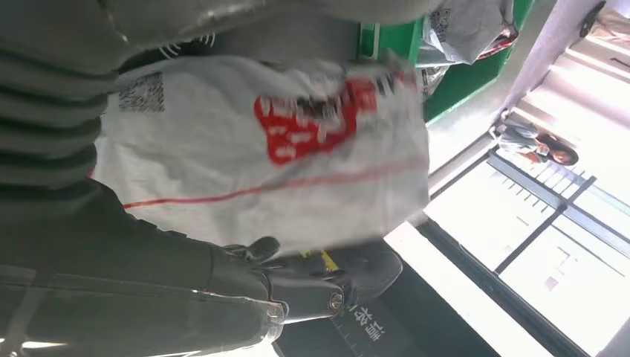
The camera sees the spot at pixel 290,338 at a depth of 10.3 inches.
